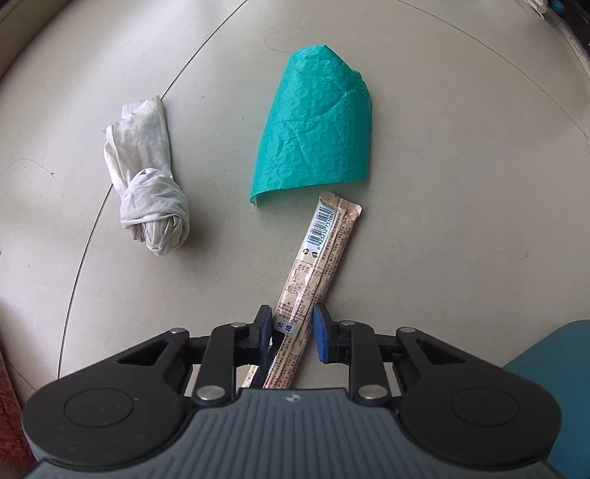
How much distance separates the camera from the spot at pixel (262, 359), in mm?
100
Need the closer of the wrapper at (313, 265) and the floor at (460, 220) to the camera.
wrapper
depth of the spot at pixel (156, 266)
Give it in mm.
180
Work out how far the spot at pixel (507, 272) is from the camera's viewpoint. Give it in mm.
198
the spot at pixel (450, 131) further from lens than the spot at pixel (139, 113)
Yes.
does the spot at pixel (461, 306) sit further than 80mm away from the lens
Yes.
In this picture, how far from the camera is the spot at pixel (189, 153), in mm?
197
Work out how far the floor at (460, 220) is from the spot at pixel (450, 131). Give it in mm.
91
